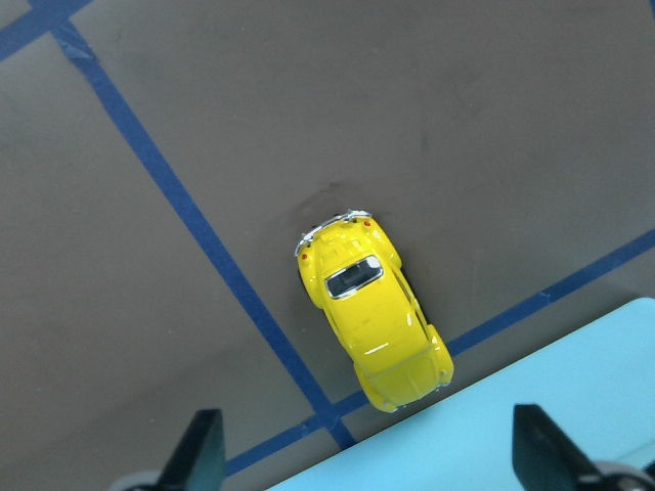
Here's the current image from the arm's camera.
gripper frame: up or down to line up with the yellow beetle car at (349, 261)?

up

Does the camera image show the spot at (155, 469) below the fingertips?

yes

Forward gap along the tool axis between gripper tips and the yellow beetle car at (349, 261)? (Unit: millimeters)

55 mm

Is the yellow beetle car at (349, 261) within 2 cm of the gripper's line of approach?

no

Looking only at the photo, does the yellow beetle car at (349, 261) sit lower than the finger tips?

no

